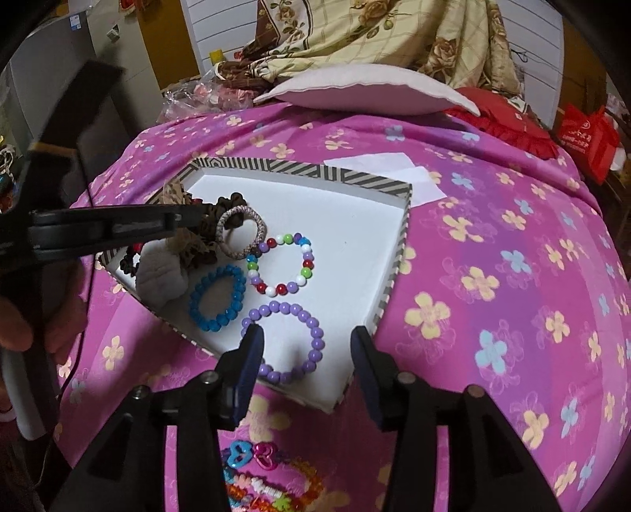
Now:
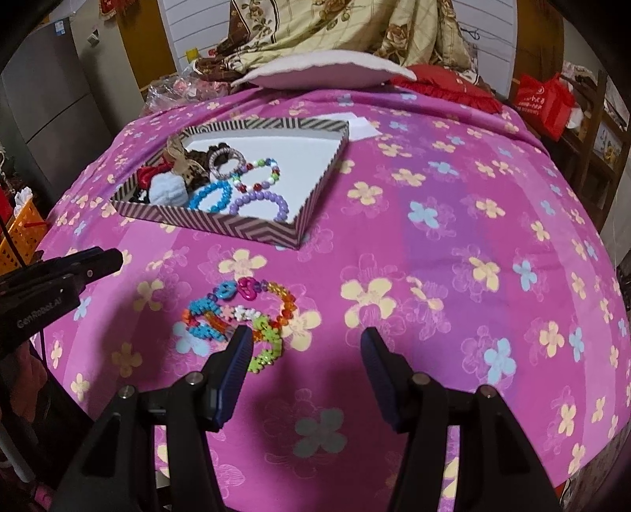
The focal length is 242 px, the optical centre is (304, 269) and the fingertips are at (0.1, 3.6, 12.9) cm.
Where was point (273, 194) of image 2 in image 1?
[304, 311]
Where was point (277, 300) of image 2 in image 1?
[302, 475]
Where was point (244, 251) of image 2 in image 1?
[262, 400]
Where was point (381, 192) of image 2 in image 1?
[448, 313]
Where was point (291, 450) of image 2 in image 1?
out of view
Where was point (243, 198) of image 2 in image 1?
[261, 310]
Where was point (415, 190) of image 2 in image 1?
[487, 307]
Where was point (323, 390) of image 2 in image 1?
out of view
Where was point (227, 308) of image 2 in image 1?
[242, 478]
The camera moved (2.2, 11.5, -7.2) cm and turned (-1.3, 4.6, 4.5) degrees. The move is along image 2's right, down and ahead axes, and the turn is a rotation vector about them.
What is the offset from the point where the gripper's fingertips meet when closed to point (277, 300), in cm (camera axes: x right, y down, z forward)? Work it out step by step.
Same point in image 1: (302, 475)
Lens distortion: too large to triangulate
Depth by eye ≈ 19.8 cm
Right of the camera = (x − centre x) × depth ÷ focal length = (277 − 304) × 19.8 ÷ 242 = -2.2 cm
Down from the camera = (y − centre y) × depth ÷ focal length = (300 − 269) × 19.8 ÷ 242 = 2.5 cm
Offset = (right, down, depth) − fingertips = (-2.2, 2.5, 19.8) − (0.1, 3.6, 12.9) = (-2.3, -1.1, 6.9) cm
Between the fingers? no
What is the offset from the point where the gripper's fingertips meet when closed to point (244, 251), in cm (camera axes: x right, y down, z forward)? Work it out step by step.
Same point in image 1: (262, 400)
Lens distortion: too large to triangulate
Depth by eye ≈ 23.2 cm
Right of the camera ≈ -5.9 cm
Down from the camera ≈ -1.8 cm
Offset = (right, down, depth) − fingertips = (-5.9, -1.8, 23.2) − (0.1, 3.6, 12.9) = (-6.0, -5.4, 10.3) cm
Between the fingers? no
